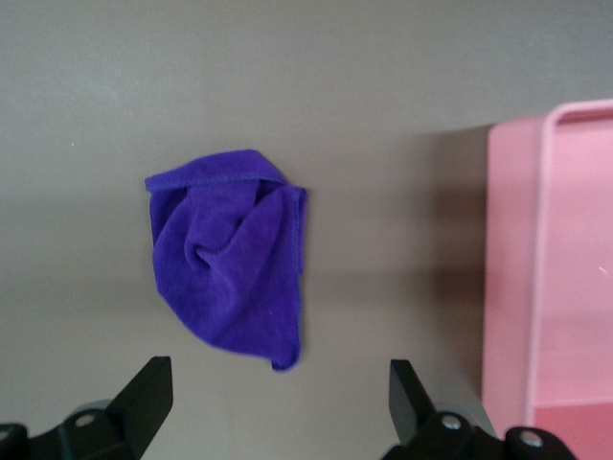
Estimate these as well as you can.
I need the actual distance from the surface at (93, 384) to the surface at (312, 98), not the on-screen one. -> It's about 0.379 meters.
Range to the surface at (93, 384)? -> Looks like 0.401 meters.
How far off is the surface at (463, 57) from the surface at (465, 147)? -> Best guess: 0.075 meters.
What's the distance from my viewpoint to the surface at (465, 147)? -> Around 0.333 meters.
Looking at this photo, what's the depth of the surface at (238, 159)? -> 0.326 meters from the camera.
